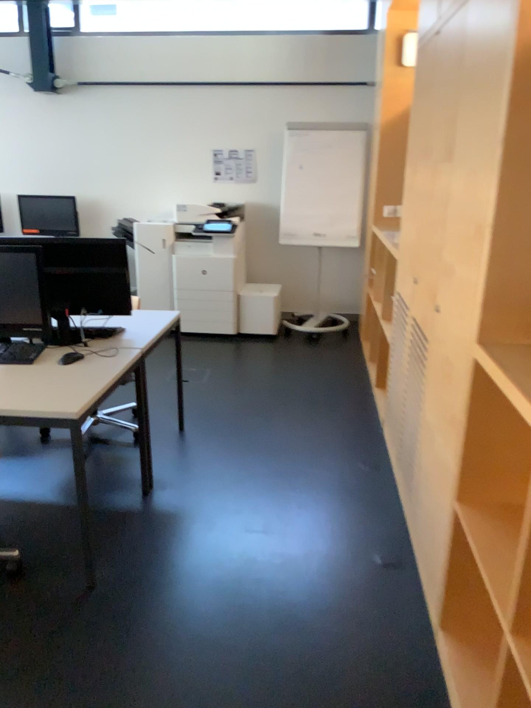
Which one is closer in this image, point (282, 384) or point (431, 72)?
point (431, 72)

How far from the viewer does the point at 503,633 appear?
4.37ft

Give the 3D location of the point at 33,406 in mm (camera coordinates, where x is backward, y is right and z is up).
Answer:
(-2023, -798, -208)

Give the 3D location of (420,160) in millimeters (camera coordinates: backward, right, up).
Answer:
(-2752, 733, 873)

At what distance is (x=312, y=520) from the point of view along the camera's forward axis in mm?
2645

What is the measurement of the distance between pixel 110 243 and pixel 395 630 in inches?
79.2

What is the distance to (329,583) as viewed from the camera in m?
2.24

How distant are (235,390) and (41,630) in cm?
233

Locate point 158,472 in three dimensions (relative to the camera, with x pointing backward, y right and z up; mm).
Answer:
(-3008, -548, -650)

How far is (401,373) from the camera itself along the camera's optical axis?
309 cm

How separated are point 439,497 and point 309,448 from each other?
1358 mm

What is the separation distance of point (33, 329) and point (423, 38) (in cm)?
221

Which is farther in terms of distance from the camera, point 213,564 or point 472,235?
point 213,564

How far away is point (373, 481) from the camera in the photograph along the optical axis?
298 cm

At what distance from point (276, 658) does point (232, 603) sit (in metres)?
0.29

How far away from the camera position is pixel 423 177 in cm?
266

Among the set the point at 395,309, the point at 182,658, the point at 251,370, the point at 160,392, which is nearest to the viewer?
the point at 182,658

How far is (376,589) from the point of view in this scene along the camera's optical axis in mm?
2215

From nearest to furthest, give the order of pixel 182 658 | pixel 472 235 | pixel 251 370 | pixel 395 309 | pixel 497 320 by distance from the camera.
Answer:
pixel 497 320, pixel 472 235, pixel 182 658, pixel 395 309, pixel 251 370

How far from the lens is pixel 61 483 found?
2863 mm

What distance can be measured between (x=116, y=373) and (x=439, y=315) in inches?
50.4

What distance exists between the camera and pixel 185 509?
107 inches
